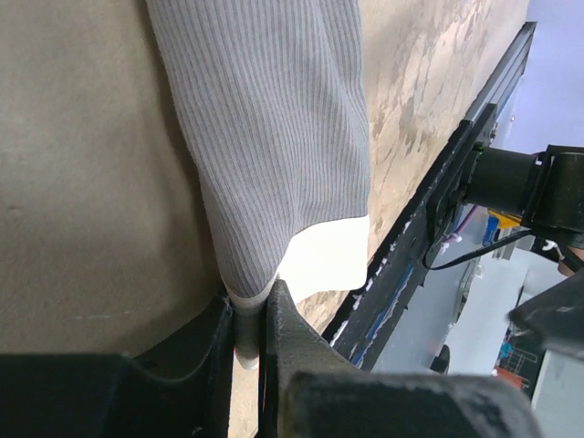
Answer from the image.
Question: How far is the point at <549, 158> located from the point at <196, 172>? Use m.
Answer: 0.379 metres

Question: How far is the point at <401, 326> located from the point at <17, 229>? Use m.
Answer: 0.395 metres

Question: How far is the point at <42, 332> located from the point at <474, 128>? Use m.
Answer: 0.450 metres

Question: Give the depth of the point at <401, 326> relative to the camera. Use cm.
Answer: 41.7 centimetres

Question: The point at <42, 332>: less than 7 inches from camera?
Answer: yes

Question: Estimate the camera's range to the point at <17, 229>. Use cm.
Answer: 8.0 centimetres

